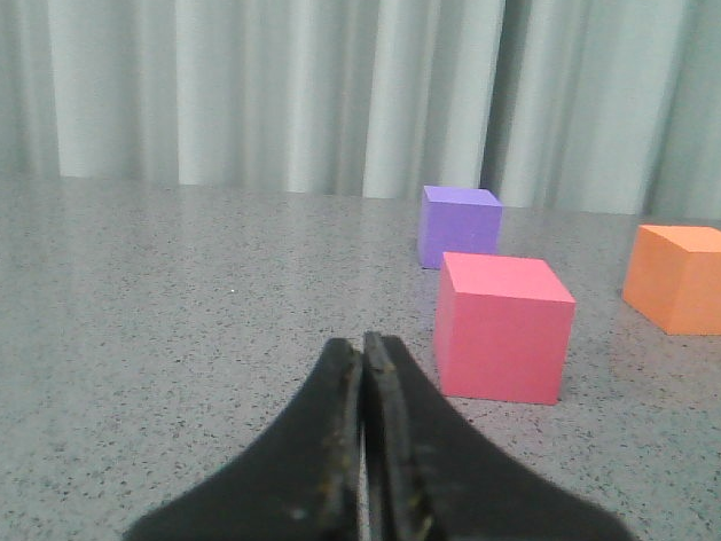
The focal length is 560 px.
Query: Estimate depth: the spot at (84, 316). Give it in meters. Tell me briefly.
Result: Maybe 0.357 m.
Query: Are the camera and the spot at (561, 453) less than 0.2 m apart? True or false?
Result: false
Query: distance from camera to the spot at (675, 247) in meters? Tell me briefly.
Result: Depth: 0.387 m.
Query: If you measured straight from the spot at (675, 247) to the spot at (476, 72) with a ruler, what would you get in meters? Tell me briefly.
Result: About 0.355 m, straight-line.
Query: Give me the direct distance from the spot at (84, 316) to the spot at (561, 453). Give it in meters. Tell me briefly.
Result: Somewhere around 0.287 m.
Query: Depth order question: does the spot at (601, 512) come after the spot at (567, 31) going away from the camera? True or false?
Result: false
Query: Let me know the depth of the spot at (574, 417). Give it in meters. Tell me briefly.
Result: Close to 0.292 m.
Query: Camera distance of the spot at (476, 72) in meters? Tell me briefly.
Result: Depth: 0.656 m.
